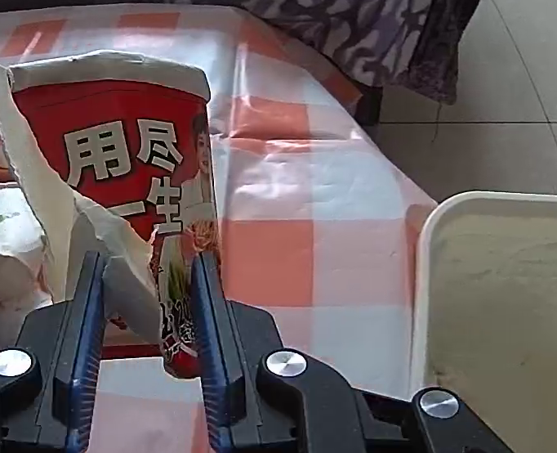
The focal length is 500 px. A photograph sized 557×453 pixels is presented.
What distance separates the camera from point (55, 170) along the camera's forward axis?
10.6 centimetres

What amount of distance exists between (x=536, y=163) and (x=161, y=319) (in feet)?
2.191

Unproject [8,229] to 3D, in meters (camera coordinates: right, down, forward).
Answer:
(-0.148, 0.005, 0.251)

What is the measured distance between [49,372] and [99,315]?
0.068 ft

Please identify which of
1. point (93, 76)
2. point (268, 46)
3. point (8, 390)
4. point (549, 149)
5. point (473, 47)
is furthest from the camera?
point (473, 47)

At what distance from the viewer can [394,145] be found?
0.661 metres

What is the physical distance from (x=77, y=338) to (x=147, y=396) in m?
0.186

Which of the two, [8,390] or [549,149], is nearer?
[8,390]

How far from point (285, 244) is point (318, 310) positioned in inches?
1.78

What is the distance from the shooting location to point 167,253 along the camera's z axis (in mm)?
113

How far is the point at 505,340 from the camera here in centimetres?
47.8

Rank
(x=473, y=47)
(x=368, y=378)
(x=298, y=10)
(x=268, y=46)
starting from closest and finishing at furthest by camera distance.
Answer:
(x=368, y=378), (x=268, y=46), (x=298, y=10), (x=473, y=47)

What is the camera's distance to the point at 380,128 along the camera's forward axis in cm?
67.7

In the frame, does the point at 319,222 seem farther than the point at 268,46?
No

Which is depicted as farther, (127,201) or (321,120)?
(321,120)

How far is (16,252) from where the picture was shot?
0.241 m

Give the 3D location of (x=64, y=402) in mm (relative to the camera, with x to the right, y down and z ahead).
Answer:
(-32, 29, 71)

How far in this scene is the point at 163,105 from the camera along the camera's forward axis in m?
0.123

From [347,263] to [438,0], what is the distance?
12.27 inches

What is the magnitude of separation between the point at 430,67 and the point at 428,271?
294 mm

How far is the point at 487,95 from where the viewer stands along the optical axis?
70.2 cm

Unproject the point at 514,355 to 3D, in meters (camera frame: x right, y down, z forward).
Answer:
(0.257, 0.142, 0.486)

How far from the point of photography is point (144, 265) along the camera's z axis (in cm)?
10.8
